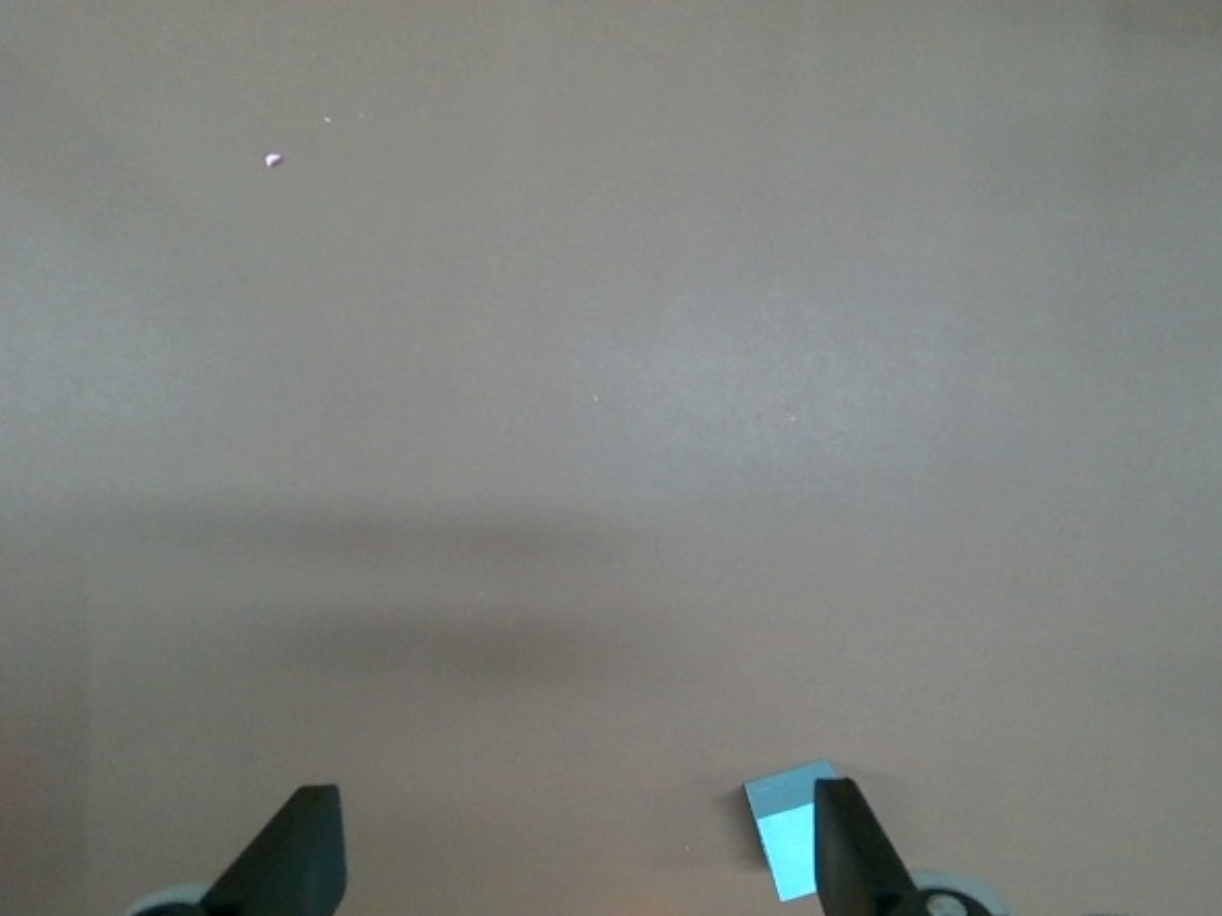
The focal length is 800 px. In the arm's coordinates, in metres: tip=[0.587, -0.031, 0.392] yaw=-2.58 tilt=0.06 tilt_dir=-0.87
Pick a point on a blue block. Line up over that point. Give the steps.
Blue block: pixel (778, 797)
Spot straight below the gripper: (617, 553)
Error right in the picture ≈ 0.107 m
Error up in the picture ≈ -0.166 m
Picture right, in the arm's axes = (cos(yaw), sin(yaw)) = (cos(-2.58), sin(-2.58)) = (-0.846, -0.533)
Picture up, in the arm's axes = (-sin(yaw), cos(yaw)) = (0.533, -0.846)
Move = error right * picture right + error up * picture up = 0.107 * (-0.846, -0.533) + (-0.166) * (0.533, -0.846) = (-0.179, 0.083) m
New position = tip + move = (0.587, -0.031) + (-0.179, 0.083) = (0.408, 0.052) m
Length of the move = sqrt((-0.179)^2 + 0.083^2) = 0.197 m
Lined up to begin with (within 0.02 m)? 0.197 >= 0.02, so no
